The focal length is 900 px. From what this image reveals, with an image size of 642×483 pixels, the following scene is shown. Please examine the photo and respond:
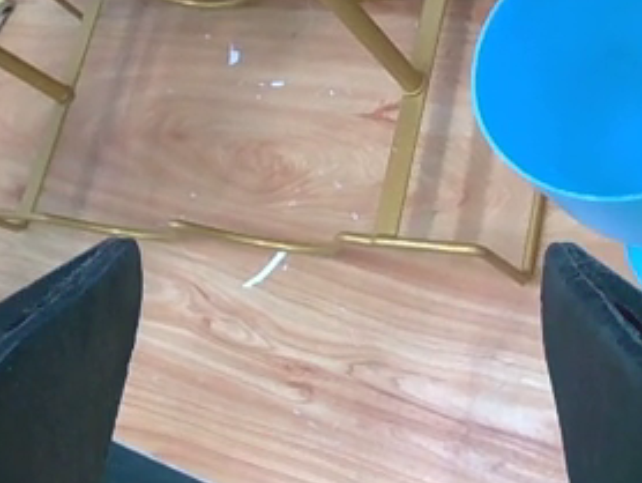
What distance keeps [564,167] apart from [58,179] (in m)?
0.384

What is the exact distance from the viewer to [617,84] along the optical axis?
11.40 inches

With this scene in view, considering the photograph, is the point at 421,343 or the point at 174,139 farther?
the point at 174,139

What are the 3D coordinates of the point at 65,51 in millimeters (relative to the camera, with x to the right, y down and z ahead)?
(-173, -129, 612)

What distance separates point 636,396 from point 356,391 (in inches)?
13.28

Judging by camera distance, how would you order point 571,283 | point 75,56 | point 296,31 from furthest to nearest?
point 75,56
point 296,31
point 571,283

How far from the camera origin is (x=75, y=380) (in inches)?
4.79

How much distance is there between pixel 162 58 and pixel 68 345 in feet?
1.529

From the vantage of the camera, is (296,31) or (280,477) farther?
(296,31)

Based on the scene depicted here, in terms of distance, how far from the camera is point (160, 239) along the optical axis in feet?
1.701

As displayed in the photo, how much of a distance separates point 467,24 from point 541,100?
0.628 feet

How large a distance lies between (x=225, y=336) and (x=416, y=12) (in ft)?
0.650

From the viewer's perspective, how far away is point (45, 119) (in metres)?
0.603

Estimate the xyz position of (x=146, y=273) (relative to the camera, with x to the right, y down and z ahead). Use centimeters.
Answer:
(-9.8, 1.7, 51.8)

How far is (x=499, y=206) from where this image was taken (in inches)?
16.40

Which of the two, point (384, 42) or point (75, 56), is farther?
point (75, 56)

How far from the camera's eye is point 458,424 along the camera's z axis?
0.400 metres

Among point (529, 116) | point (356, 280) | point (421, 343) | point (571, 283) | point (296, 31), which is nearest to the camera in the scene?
point (571, 283)

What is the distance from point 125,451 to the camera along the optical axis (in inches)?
19.65

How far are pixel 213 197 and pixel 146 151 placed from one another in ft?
0.215

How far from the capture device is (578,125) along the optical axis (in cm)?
28.9

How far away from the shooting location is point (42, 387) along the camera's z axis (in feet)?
0.362

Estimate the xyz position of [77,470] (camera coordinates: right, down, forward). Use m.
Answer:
(-0.032, 0.030, 0.125)
